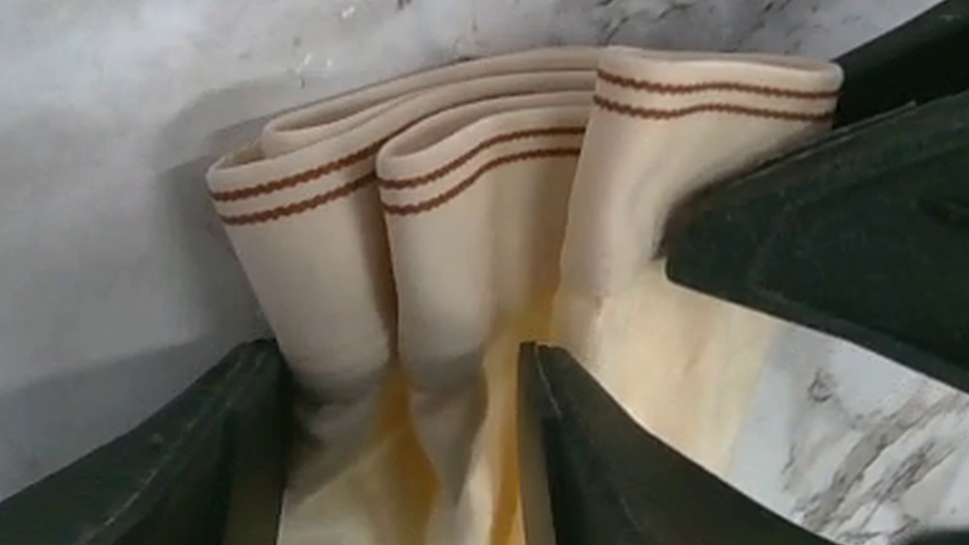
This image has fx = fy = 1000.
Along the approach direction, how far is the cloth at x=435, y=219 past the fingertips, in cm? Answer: 0.8 cm.
